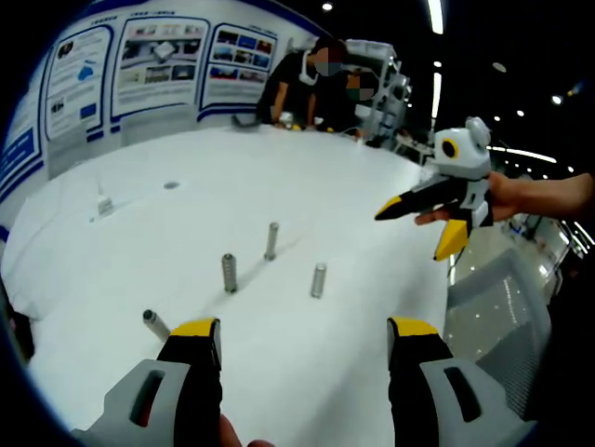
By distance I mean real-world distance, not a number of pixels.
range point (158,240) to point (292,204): 267 millimeters
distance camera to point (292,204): 408 millimeters
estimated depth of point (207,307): 193 millimeters
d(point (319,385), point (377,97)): 2380 millimeters
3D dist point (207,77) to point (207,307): 2300 millimeters
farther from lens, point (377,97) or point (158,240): point (377,97)
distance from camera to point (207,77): 1474 millimeters
